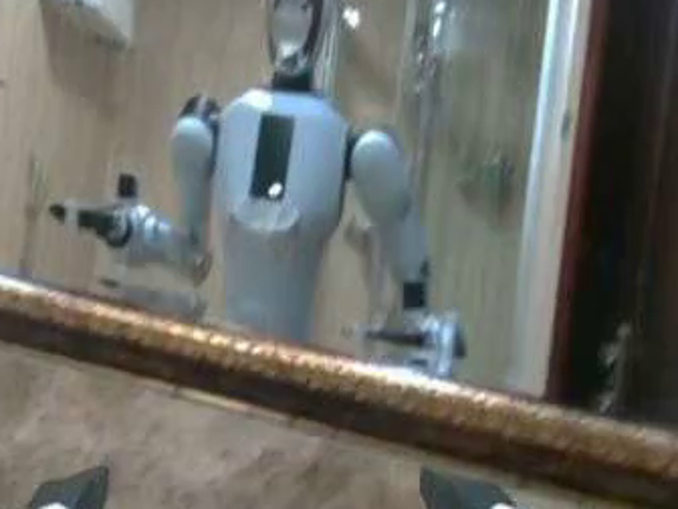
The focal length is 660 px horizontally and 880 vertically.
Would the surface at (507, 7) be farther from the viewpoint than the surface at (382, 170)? yes
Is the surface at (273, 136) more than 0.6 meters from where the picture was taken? yes
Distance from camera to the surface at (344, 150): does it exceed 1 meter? yes
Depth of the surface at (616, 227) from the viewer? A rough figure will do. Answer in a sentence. Relative to the camera, the surface at (616, 227) sits at a depth of 1.6 meters.
